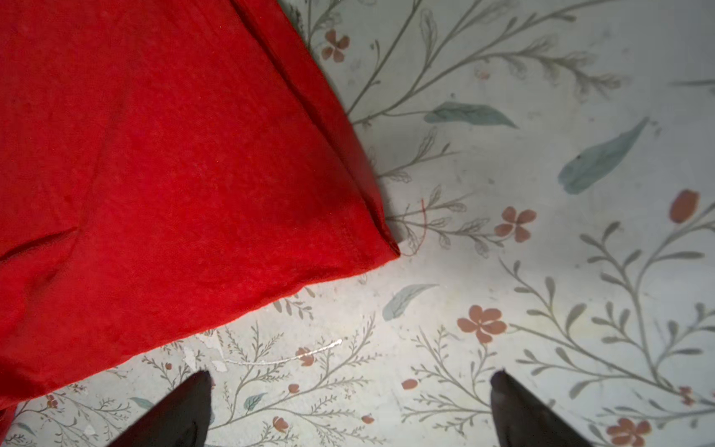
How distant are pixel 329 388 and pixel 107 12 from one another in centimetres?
22.0

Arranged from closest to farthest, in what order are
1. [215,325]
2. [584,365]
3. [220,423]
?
[584,365] → [215,325] → [220,423]

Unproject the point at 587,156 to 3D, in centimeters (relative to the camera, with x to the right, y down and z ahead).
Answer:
(8.6, -2.3, 10.8)

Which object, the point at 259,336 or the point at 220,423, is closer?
the point at 259,336

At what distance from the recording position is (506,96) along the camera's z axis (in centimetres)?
11.0

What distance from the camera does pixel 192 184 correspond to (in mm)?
151

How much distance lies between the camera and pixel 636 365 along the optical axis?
0.397 feet

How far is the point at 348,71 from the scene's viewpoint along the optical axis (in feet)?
0.40

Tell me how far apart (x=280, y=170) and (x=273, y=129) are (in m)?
0.02

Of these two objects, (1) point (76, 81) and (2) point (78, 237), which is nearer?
(1) point (76, 81)

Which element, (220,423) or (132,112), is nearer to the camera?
(132,112)

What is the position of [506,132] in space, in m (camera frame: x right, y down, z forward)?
(0.058, -0.033, 0.112)

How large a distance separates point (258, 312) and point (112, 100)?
0.13 meters

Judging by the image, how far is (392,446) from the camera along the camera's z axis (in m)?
0.16

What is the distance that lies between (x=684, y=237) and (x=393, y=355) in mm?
126

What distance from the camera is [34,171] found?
0.18 m

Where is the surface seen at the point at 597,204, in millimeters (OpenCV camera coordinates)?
(92, -7, 111)

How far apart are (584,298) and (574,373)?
0.04 metres

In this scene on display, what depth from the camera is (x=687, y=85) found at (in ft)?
0.32

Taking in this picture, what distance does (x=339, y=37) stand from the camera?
11.9 centimetres

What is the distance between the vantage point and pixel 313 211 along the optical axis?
0.454 ft

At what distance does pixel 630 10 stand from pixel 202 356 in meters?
0.26

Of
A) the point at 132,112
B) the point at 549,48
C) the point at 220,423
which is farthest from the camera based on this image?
the point at 220,423
